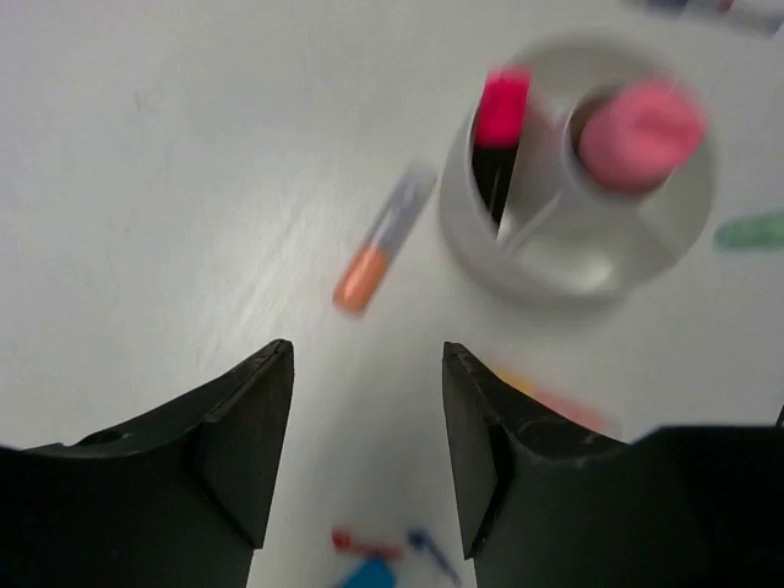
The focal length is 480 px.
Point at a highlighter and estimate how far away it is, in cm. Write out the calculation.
Pixel: (385, 239)
Endpoints: (344, 309), (427, 166)
Size in the image = √((427 - 344)² + (309 - 166)²) = 165 px
Real size ≈ 12.4 cm
Distance = focal length × real size / size in the image = 480 × 12.4 / 165 = 36.1 cm
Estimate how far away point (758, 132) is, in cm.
39.0
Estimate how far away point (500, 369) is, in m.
0.350
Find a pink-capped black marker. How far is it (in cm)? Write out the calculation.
Pixel: (505, 97)
Endpoints: (474, 142), (516, 149)
Size in the image = √((516 - 474)² + (149 - 142)²) = 43 px
Real size ≈ 2.3 cm
Distance = focal length × real size / size in the image = 480 × 2.3 / 43 = 25.7 cm
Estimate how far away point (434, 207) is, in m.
0.356
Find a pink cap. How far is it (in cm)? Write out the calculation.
Pixel: (643, 134)
Endpoints: (611, 100), (671, 172)
Size in the image = √((671 - 611)² + (172 - 100)²) = 94 px
Real size ≈ 4.2 cm
Distance = focal length × real size / size in the image = 480 × 4.2 / 94 = 21.4 cm
